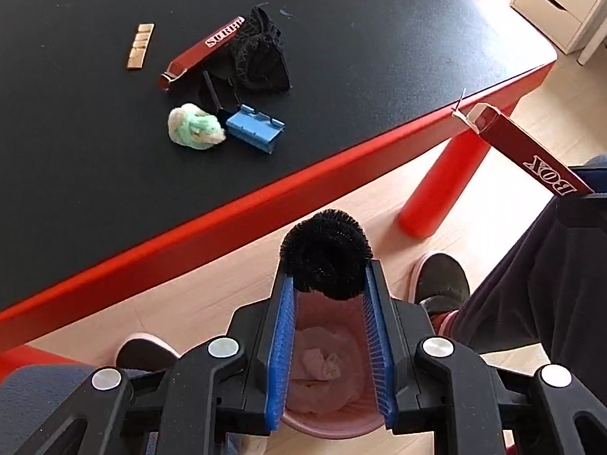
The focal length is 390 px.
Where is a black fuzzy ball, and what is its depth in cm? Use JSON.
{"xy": [326, 255], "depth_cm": 11.4}
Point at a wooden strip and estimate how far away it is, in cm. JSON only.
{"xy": [139, 46], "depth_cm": 27.3}
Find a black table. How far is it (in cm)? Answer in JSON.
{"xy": [75, 107], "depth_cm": 23.5}
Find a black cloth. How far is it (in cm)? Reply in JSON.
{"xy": [260, 51], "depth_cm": 24.9}
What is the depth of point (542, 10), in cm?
136.4
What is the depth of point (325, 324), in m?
0.599
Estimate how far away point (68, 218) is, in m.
0.191
